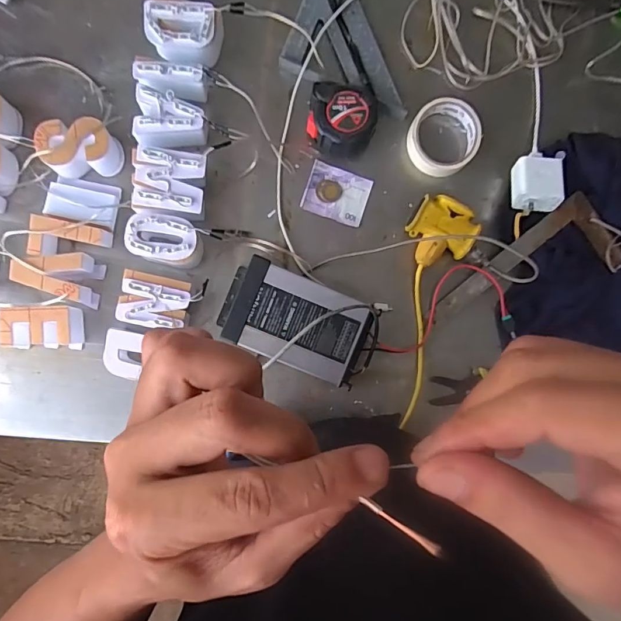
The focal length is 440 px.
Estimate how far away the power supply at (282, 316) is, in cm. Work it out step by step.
Endpoints: (230, 290), (362, 350)
Physical span ≈ 18.6 cm
Apparent span = sqrt((362 - 230)^2 + (350 - 290)^2) = 145 px
Distance = focal length * physical span / apparent span = 440 * 18.6 / 145 = 56.4 cm
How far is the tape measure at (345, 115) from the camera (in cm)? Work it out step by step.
Endpoints: (341, 84), (341, 158)
Physical span ≈ 9.4 cm
Apparent span = 158 - 84 = 74 px
Distance = focal length * physical span / apparent span = 440 * 9.4 / 74 = 55.9 cm
